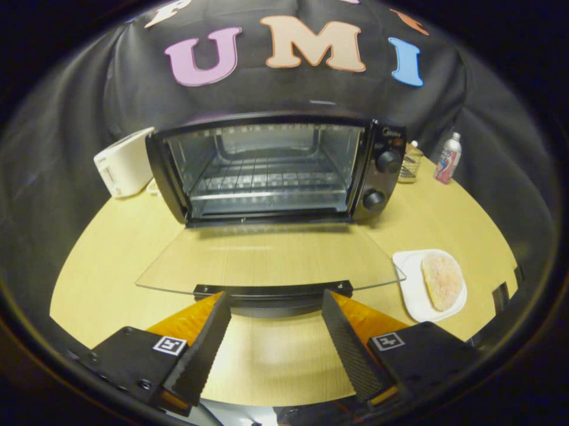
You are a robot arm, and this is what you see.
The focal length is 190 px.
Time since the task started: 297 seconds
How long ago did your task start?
Your task started 297 seconds ago.
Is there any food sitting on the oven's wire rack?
No, the wire rack is empty.
Is the white plate at column 412, row 290 more distant from the camera than 43 centimeters? Return a boolean.
False
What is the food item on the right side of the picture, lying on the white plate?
A slice of bread
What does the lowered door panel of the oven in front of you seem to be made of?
Clear glass
